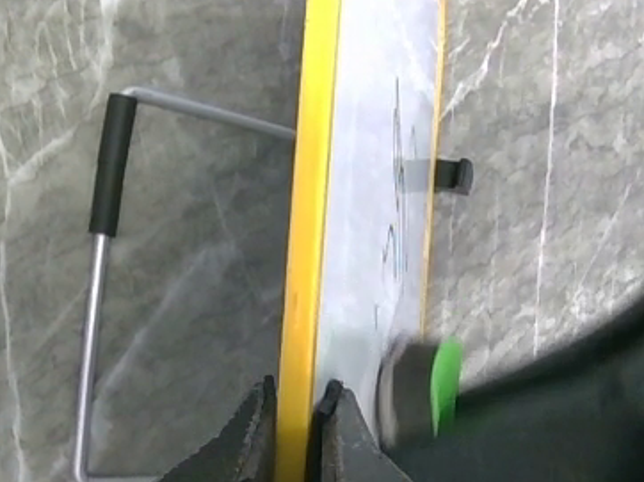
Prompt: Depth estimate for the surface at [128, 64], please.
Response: approximately 27.5 cm

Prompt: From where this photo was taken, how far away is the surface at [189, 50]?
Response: approximately 28.9 cm

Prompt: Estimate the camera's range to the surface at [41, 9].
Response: approximately 25.8 cm

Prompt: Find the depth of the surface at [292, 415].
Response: approximately 12.1 cm

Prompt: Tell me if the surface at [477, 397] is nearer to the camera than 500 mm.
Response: yes

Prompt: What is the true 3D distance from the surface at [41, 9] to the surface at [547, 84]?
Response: approximately 27.7 cm

